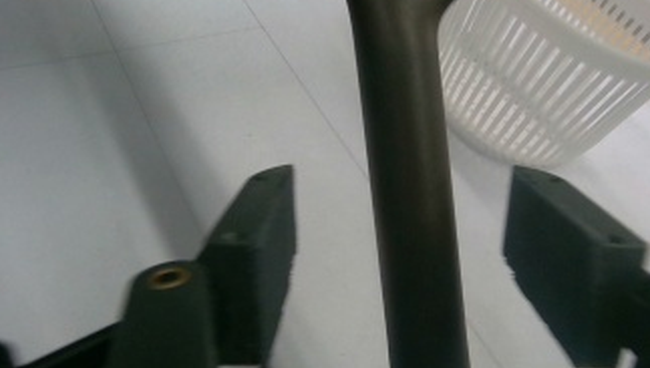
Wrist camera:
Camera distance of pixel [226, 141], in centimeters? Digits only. 24.0
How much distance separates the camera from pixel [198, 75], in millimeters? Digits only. 264
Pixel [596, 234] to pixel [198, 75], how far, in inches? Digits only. 9.4
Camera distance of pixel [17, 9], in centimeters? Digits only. 26.6
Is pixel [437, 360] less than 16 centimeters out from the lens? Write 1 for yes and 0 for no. 1
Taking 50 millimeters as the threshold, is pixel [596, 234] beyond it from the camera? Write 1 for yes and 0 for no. 1
